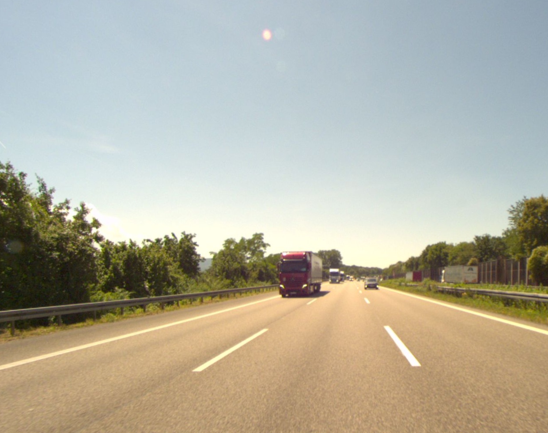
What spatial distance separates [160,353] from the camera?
9467mm

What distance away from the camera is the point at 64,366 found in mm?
8576

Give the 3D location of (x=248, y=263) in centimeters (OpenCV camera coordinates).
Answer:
(-359, 783, 6558)

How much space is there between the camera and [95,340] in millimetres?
12176

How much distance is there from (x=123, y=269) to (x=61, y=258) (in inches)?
296

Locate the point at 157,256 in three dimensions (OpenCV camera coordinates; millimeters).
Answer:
(-7814, 2985, 29586)

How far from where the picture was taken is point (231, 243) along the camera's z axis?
69317 millimetres

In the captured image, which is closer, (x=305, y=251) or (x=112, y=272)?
(x=112, y=272)

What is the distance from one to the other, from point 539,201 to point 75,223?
62836 millimetres

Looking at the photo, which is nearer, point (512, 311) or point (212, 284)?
point (512, 311)

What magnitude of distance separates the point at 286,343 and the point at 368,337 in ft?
7.60

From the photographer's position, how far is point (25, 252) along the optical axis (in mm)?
17352

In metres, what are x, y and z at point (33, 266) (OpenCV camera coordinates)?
(-9.23, 2.13, 17.38)

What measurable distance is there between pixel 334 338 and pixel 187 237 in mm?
34036

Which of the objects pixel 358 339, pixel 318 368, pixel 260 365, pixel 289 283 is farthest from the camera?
pixel 289 283

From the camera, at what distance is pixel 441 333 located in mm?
10566

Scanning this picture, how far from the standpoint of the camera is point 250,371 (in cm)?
712

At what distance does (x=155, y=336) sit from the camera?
40.9ft

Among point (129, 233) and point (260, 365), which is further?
point (129, 233)

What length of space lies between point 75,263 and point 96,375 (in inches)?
503

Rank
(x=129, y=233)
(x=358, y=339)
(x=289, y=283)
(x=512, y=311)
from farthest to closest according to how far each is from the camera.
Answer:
(x=289, y=283) → (x=129, y=233) → (x=512, y=311) → (x=358, y=339)

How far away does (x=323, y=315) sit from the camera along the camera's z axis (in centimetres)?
1703

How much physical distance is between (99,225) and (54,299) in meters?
5.06
